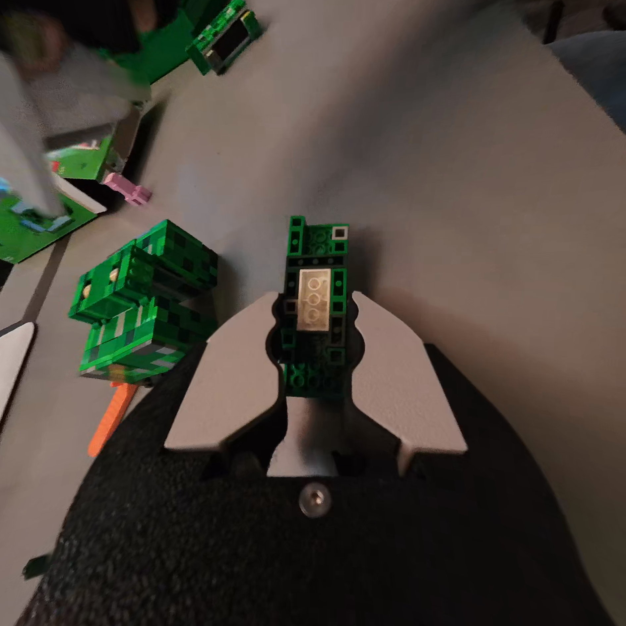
**From where this photo was taken, how far away is the table at (442, 202)?**
The table at (442, 202) lies at roughly 15.3 centimeters from the camera.

**Which is farther from the spot the photo was taken from, pixel (107, 371) or pixel (481, 293)?**
Depth comparison of pixel (107, 371) and pixel (481, 293): the farther is pixel (107, 371).

**Does pixel (305, 194) or the green block at (316, 306) sit farther from the camera?**
Out of pixel (305, 194) and the green block at (316, 306), the one further from the camera is pixel (305, 194).

